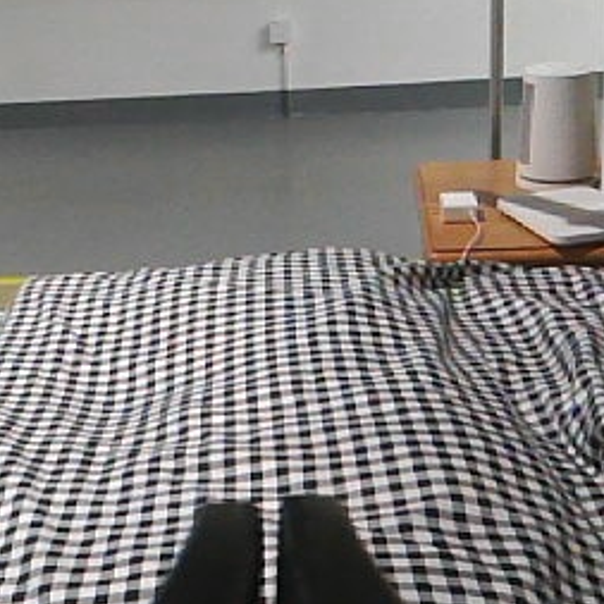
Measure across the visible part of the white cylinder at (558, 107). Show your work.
True span: about 18.6 cm
Edge pixels: (557, 183), (560, 63)
Span in the image = sqrt((560 - 557)^2 + (183 - 63)^2) = 120 px
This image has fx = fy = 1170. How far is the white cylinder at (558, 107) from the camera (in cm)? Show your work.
Distance from the camera = focal length * true span / span in the image = 1170 * 18.6 / 120 = 181.3 cm
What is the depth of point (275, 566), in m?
0.10
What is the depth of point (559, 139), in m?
1.84
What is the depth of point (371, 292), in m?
1.25
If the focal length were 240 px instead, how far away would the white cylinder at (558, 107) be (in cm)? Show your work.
Distance from the camera = focal length * true span / span in the image = 240 * 18.6 / 120 = 37.2 cm
